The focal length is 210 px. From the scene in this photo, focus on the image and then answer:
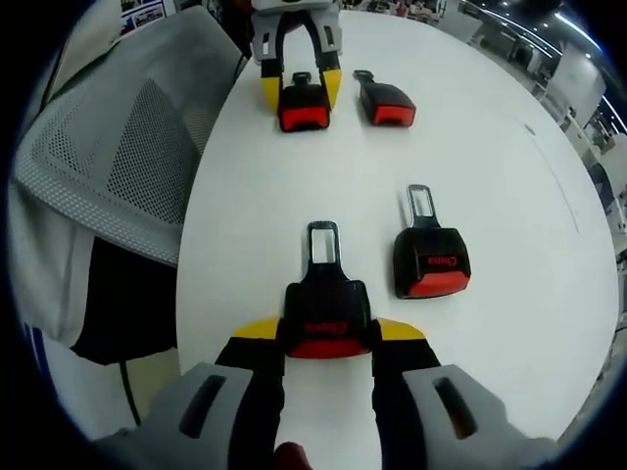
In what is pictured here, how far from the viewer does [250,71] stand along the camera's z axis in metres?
0.280

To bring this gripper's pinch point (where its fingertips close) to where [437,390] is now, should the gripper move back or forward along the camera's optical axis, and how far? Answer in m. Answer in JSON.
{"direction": "back", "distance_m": 0.077}

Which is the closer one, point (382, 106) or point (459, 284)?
point (459, 284)

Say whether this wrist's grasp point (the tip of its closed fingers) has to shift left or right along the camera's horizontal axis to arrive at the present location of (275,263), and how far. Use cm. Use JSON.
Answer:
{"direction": "left", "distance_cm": 3.6}

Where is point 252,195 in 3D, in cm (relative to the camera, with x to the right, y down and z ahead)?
(-5.9, -3.5, 17.2)

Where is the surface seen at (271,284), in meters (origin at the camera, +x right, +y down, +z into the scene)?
(-0.034, 0.035, 0.143)

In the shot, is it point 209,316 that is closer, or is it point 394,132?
point 209,316

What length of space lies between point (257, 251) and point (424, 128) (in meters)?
0.242

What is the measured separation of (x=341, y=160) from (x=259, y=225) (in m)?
0.098

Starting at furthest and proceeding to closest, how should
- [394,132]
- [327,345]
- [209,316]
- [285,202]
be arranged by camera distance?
[394,132] → [285,202] → [209,316] → [327,345]

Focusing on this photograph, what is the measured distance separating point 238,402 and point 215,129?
274 millimetres

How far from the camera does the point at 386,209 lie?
6.56 inches

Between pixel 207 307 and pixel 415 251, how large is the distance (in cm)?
15.5

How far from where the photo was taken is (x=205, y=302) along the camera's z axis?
5.36 inches

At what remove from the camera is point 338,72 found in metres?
0.174

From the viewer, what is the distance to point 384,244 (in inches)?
6.08

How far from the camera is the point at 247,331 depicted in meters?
0.090

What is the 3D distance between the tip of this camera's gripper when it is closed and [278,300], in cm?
3.9

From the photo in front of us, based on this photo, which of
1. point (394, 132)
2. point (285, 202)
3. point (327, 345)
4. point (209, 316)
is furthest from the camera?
point (394, 132)

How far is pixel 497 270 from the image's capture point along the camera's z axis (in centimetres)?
14.3

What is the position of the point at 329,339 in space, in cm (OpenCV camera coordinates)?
(0.5, 5.8, 10.6)

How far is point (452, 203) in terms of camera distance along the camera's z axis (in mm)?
171

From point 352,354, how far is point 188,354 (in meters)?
0.125

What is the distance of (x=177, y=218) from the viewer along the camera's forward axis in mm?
178

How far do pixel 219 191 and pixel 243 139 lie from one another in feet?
0.236

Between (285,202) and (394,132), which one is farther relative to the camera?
(394,132)

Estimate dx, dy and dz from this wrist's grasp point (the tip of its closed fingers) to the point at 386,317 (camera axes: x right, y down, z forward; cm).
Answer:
(4.3, -0.4, 0.8)
